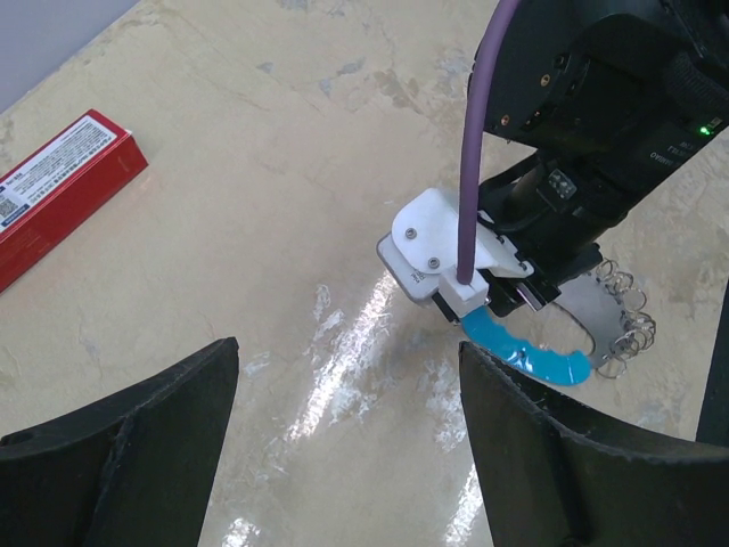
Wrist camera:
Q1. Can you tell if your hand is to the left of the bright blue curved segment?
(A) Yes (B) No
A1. (A) Yes

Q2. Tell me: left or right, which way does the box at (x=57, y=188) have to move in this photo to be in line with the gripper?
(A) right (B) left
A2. (A) right

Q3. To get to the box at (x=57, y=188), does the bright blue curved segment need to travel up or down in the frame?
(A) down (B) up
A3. (B) up

